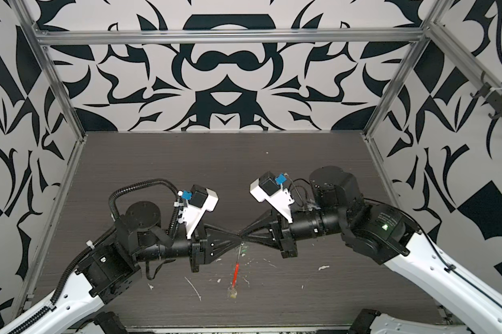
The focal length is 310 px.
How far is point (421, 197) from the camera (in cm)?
96.9
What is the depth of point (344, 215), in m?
0.482
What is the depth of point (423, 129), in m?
0.969
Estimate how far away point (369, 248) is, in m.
0.457
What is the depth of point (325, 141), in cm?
123.7
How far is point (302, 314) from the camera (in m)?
0.805
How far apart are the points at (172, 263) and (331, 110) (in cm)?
90.8
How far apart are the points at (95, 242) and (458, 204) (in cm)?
91.8
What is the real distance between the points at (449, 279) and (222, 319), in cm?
54.3
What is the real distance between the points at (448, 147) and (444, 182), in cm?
10.0
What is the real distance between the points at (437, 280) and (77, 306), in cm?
52.4
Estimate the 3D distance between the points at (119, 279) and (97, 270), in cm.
4.1
